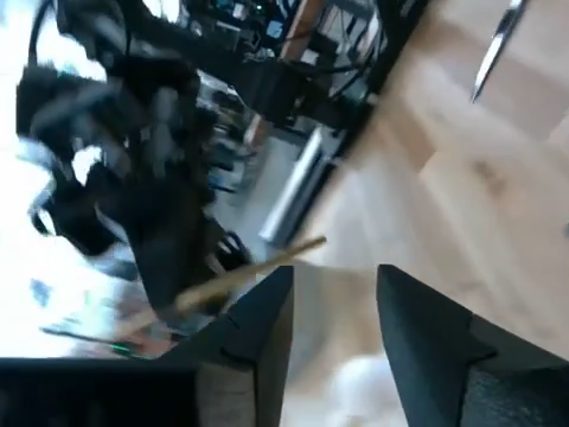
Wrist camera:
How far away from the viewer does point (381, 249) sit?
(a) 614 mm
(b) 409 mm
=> (b) 409 mm
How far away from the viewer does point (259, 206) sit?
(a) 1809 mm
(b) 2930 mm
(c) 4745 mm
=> (c) 4745 mm
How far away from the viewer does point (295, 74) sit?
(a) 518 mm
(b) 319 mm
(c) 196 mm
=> (a) 518 mm
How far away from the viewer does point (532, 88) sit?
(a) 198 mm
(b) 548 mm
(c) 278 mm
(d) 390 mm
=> (c) 278 mm
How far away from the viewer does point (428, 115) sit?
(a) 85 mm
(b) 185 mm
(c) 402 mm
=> (c) 402 mm
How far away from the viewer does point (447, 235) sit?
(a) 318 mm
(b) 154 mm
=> (a) 318 mm
